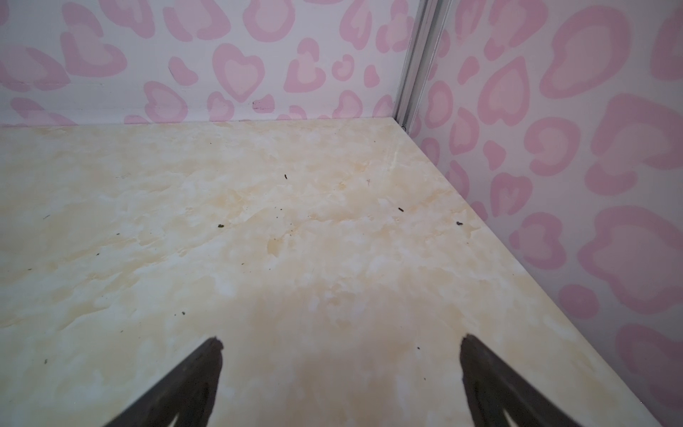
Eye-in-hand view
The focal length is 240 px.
[request] Could you estimate how far the surface at [75, 245] is from the camera? Answer in inches. No need to be exact. Say it as you would aloud.
[reply] eight inches
[request] please estimate depth for the surface at [289, 337]
Answer in inches. No need to be exact. Say it as you would aloud.
[reply] seven inches
[request] So how far away from us is the surface at [315, 275] in this picture? Answer in inches. No need to be exact. Say it as you would aloud.
[reply] eight inches
[request] Depth to the surface at [125, 253], please. Answer in inches. No need to be exact. Say it as you would aloud.
[reply] eight inches
[request] Give the depth of the surface at [230, 365] relative to the camera. Answer in inches. No need to be exact. Say it as you would aloud.
[reply] six inches
[request] Give me the range from the camera to the surface at [264, 184]. Answer in inches. No need to be exact. Say it as you would aloud.
[reply] eleven inches
[request] Measure how far the surface at [161, 294] and the surface at [289, 337] are from each other. Answer in inches. No need to be exact. Say it as you would aloud.
[reply] four inches
[request] How far is the surface at [230, 365] away from the surface at [125, 253]? Answer in inches. No need to be exact. Say it as you would aloud.
[reply] five inches
